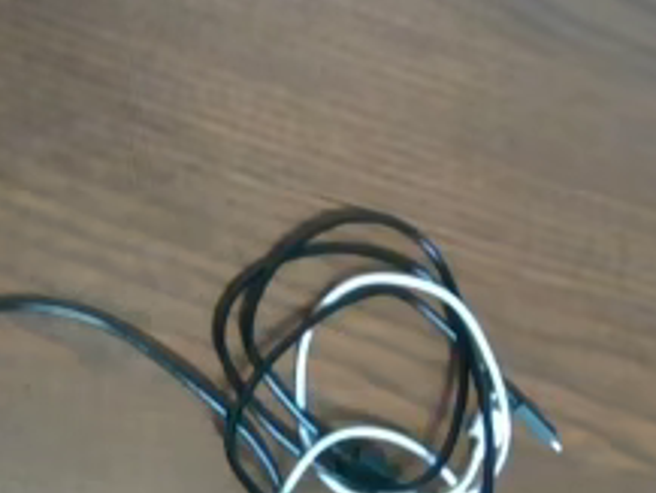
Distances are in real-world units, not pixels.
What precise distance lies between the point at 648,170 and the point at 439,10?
136mm

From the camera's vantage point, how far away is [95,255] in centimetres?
37.7

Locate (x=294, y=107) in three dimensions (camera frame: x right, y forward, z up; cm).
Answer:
(-1.6, 43.6, 5.9)

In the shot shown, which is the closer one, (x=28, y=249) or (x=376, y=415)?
(x=28, y=249)

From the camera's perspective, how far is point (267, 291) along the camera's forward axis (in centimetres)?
41.2

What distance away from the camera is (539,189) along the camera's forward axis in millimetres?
493

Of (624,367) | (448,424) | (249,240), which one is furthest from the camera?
(624,367)

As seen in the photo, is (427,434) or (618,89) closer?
(427,434)

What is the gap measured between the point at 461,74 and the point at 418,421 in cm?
16.3

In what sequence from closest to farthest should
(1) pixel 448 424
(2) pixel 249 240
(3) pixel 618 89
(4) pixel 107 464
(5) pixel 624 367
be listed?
(4) pixel 107 464 → (2) pixel 249 240 → (1) pixel 448 424 → (5) pixel 624 367 → (3) pixel 618 89

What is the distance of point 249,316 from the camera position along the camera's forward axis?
39.9 cm

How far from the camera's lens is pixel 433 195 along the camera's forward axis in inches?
18.20

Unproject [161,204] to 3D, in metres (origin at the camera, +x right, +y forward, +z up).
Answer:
(-0.068, 0.396, 0.017)

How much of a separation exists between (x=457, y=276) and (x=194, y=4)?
166mm

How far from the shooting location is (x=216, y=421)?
0.388 meters

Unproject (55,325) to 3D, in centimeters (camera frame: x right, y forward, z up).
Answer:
(-10.4, 36.4, -2.9)

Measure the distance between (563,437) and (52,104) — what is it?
0.896 ft

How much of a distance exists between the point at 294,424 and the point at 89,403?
0.088m

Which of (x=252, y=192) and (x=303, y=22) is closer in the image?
(x=252, y=192)

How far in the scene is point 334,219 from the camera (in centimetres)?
43.4

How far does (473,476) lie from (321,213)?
13.3cm

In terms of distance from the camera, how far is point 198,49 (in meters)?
0.418

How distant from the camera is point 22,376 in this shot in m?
0.353
